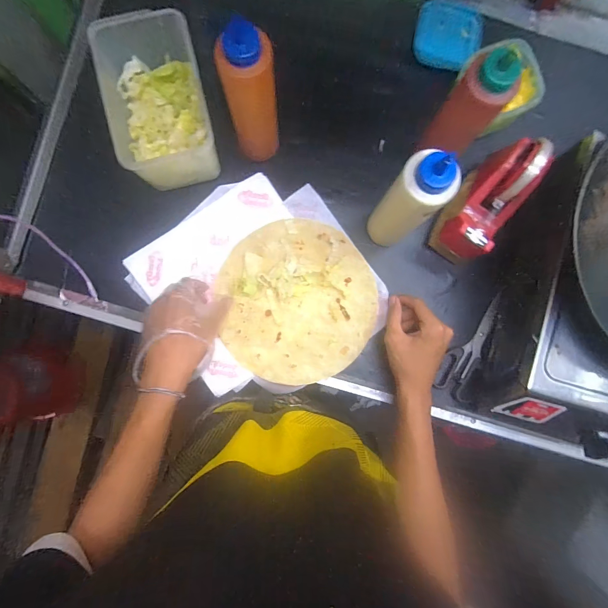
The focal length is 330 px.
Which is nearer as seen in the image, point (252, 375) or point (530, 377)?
point (530, 377)

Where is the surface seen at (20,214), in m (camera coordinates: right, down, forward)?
(-0.432, -0.134, 0.503)

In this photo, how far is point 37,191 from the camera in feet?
1.701

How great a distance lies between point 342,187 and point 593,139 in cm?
32.4

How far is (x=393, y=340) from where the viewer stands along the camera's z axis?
473mm

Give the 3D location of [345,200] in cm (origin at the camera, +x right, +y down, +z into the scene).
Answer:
(6.6, -16.4, 54.7)

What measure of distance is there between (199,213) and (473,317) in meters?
0.463

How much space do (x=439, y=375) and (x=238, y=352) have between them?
0.314 metres

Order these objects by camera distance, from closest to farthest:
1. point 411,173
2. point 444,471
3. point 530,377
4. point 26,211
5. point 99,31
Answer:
point 411,173
point 530,377
point 99,31
point 26,211
point 444,471

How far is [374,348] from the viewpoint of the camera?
1.704 feet

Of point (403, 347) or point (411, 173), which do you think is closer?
point (411, 173)

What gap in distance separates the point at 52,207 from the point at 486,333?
0.716 metres

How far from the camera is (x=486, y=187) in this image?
0.472 m

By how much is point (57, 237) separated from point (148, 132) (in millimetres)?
229

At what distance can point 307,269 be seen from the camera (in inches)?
20.03

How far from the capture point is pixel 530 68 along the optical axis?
1.646ft

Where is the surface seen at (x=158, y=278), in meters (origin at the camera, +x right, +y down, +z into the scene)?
(-0.229, -0.039, 0.520)

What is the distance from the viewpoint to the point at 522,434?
494mm

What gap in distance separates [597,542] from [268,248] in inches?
41.89

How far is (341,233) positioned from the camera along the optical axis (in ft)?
1.741

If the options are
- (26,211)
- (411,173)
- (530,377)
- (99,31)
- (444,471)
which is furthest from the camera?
(444,471)

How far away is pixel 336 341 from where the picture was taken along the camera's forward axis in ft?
1.691

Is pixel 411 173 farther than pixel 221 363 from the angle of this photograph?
No
